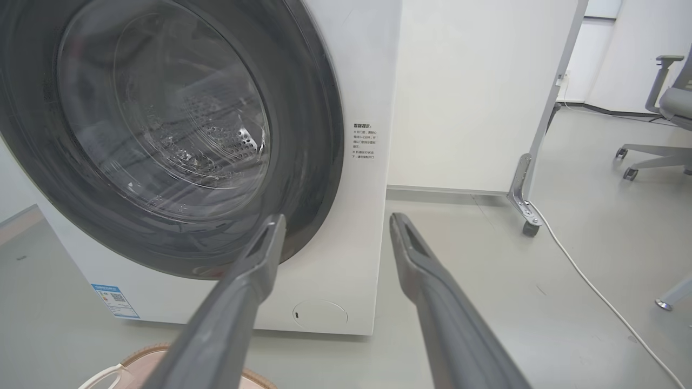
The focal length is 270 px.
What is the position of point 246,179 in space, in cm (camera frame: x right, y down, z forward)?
(-15.5, -5.8, 41.3)

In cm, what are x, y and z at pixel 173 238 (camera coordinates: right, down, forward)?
(-27.8, 3.6, 42.7)

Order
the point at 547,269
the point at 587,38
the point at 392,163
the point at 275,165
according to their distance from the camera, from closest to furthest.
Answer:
the point at 275,165 → the point at 547,269 → the point at 392,163 → the point at 587,38

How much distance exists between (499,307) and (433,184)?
1.739 feet

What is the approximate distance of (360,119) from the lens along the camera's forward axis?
343 millimetres

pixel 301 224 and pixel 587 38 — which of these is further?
pixel 587 38

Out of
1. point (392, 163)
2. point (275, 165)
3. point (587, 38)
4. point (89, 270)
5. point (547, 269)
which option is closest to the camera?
point (275, 165)

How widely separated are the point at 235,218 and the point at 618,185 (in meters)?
1.765

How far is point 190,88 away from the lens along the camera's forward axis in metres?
0.369

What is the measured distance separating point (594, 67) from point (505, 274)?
3112 mm

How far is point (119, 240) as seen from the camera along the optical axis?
427 millimetres

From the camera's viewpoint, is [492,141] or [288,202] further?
[492,141]

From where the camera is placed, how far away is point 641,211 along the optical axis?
3.514ft

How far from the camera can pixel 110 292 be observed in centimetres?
55.6

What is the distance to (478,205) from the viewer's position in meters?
1.149

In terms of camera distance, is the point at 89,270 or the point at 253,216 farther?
the point at 89,270

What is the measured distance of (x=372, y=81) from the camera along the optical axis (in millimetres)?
320

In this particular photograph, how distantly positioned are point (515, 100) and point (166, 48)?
979mm

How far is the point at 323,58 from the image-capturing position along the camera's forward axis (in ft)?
0.964

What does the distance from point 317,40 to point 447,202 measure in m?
1.012

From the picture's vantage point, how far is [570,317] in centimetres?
65.7

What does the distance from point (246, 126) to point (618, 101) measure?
355.7 centimetres

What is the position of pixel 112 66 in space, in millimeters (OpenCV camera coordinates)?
(-321, -207, 352)
